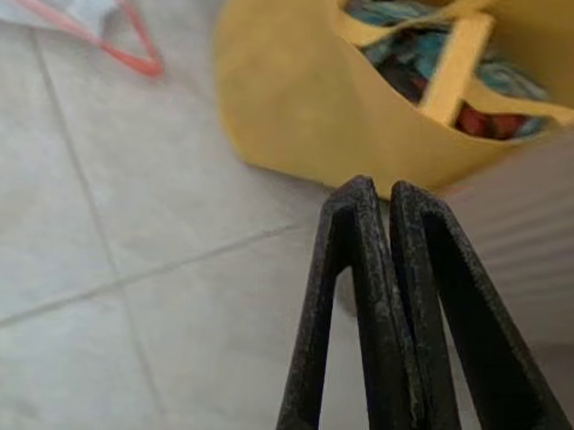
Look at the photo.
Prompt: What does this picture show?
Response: Black gripper fingers point over a pale tiled floor toward a yellow bag with colourful items inside.

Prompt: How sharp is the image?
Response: The image is rather blurry and soft, especially in the background.

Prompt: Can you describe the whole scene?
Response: A light tiled floor is seen from above, with a pair of dark gripper fingers reaching in from the bottom. A yellow bag with straps stands at the top, holding what look like blue-green and red patterned items. Part of a whitish bag with a red edge or handle shows in the top left, and a pale surface is on the right.

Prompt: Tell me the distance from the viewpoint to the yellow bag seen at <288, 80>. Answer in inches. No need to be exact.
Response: The yellow bag seen at <288, 80> sits about 27 inches away.

